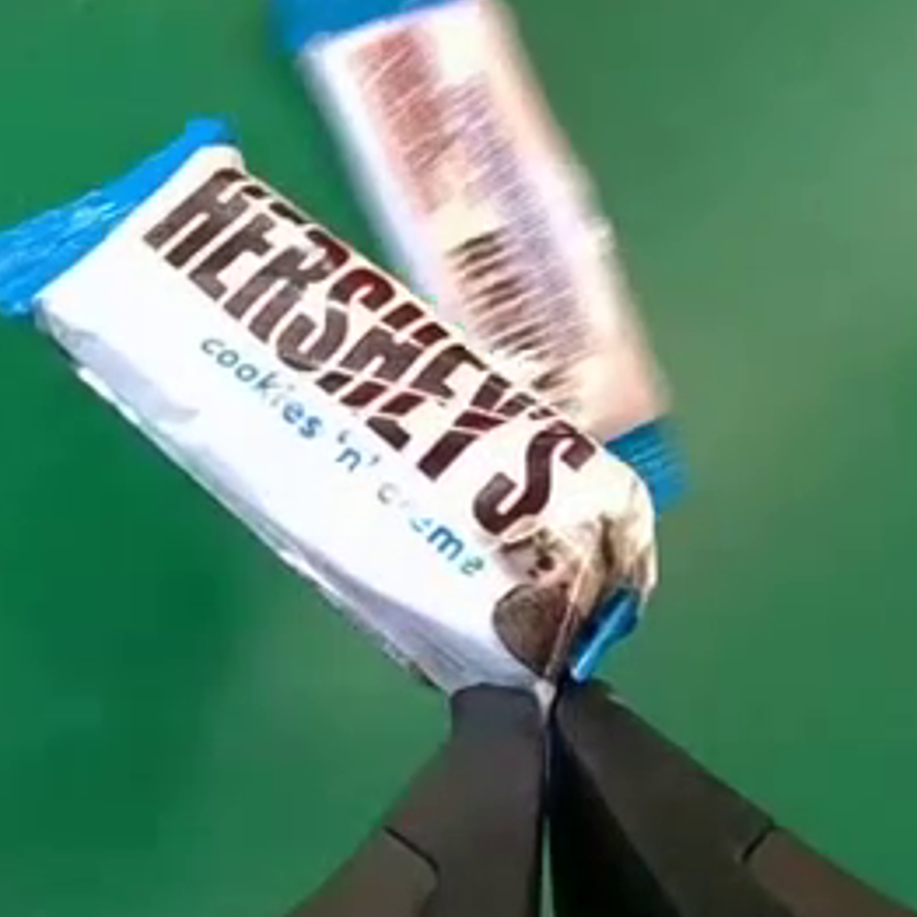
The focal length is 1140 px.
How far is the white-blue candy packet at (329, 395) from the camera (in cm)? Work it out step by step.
Actual size: about 3.0 cm
Endpoints: (234, 512), (411, 296)
Apparent size = sqrt((411 - 234)^2 + (512 - 296)^2) = 279 px
Depth = focal length * actual size / apparent size = 1140 * 3.0 / 279 = 12.3 cm
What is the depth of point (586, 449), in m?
0.12
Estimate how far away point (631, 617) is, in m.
0.11
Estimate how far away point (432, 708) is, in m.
0.17
